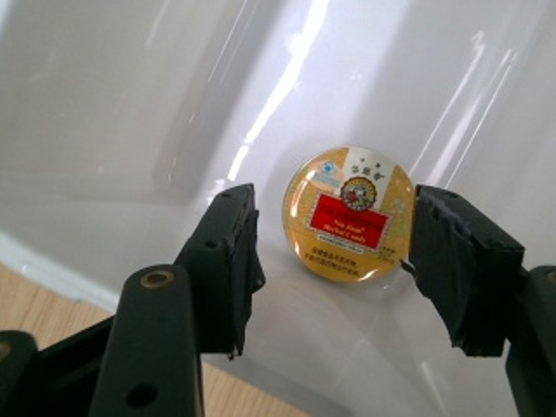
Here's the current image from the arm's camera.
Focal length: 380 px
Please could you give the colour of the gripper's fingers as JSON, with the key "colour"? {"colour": "black"}
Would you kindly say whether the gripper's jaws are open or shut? They are open.
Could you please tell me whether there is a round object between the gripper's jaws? Yes, there is.
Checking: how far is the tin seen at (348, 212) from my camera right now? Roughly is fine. About 0.19 m.
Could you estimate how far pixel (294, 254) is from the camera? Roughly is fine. About 0.22 m.
